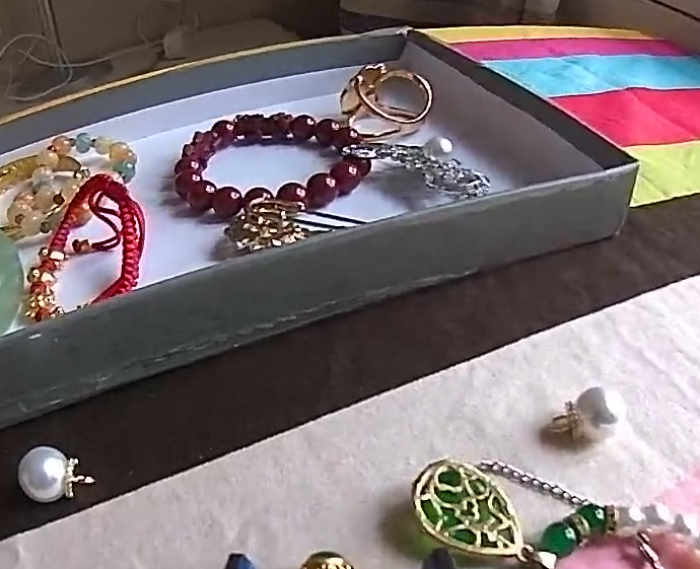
From the camera's point of view, which is nearer: the loose pearl drop located at (44, 475) or the grey tray located at (241, 323)?
[A] the grey tray
[B] the loose pearl drop
Answer: [B] the loose pearl drop
I'd like to know the distance between the grey tray located at (241, 323) and the pearl earring located at (591, 409).
[A] 9.4 centimeters
[B] 15.8 centimeters
Answer: [A] 9.4 centimeters
Check whether the distance from the camera to the pearl earring located at (591, 409) exceeds 30 centimeters.
[A] No
[B] Yes
Answer: [A] No
